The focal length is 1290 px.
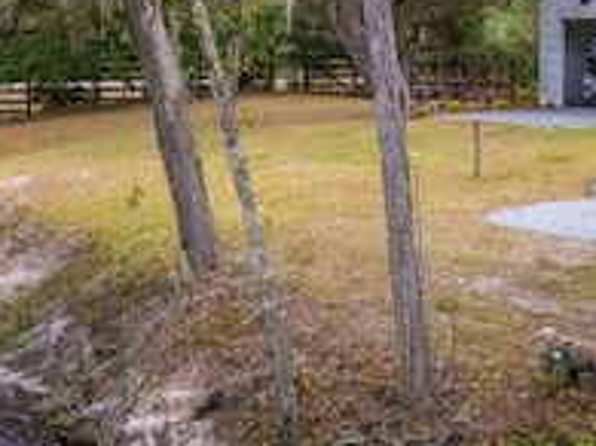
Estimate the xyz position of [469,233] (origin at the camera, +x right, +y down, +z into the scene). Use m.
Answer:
(1.97, 0.12, 14.78)

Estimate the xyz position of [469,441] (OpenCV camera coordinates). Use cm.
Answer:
(117, 149, 883)

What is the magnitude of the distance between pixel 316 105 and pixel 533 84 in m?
5.82

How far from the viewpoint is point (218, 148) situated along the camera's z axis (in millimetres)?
23911

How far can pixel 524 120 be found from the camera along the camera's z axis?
24.7m

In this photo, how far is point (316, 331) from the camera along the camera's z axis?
11145mm

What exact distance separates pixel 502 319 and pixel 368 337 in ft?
3.82

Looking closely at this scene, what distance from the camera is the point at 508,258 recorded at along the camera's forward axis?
43.8 feet

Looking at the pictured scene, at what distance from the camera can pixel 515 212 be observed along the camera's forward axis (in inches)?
637

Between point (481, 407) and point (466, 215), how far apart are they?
7127 mm

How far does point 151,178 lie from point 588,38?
1175 centimetres

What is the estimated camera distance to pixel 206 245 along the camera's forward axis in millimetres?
13687

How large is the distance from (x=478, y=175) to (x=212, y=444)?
977cm

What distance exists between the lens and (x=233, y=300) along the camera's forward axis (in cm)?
1232

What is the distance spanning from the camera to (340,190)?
730 inches

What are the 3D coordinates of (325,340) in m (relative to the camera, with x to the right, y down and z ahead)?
(0.24, 0.99, 10.89)

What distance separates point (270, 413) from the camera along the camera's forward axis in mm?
10108
